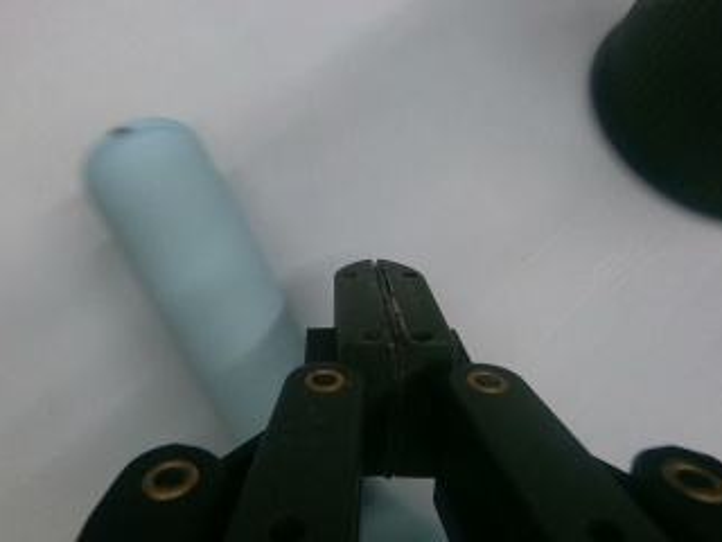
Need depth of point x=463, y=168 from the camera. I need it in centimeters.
roughly 14.5 cm

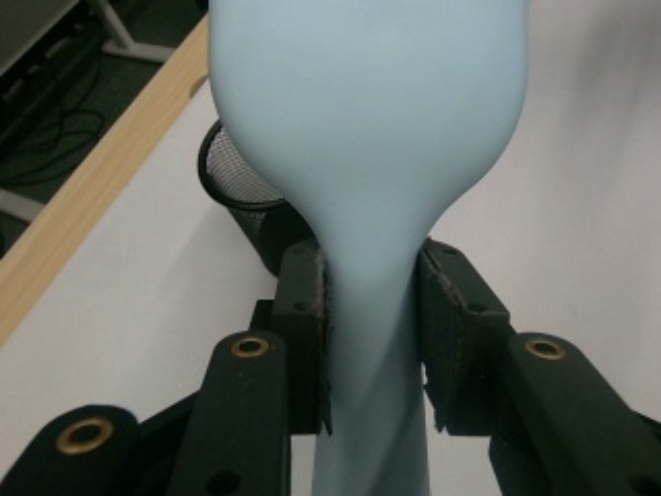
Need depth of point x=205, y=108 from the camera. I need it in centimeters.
roughly 43.5 cm

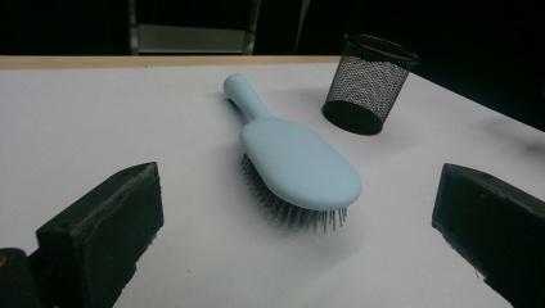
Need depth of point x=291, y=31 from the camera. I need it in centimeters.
roughly 205.2 cm

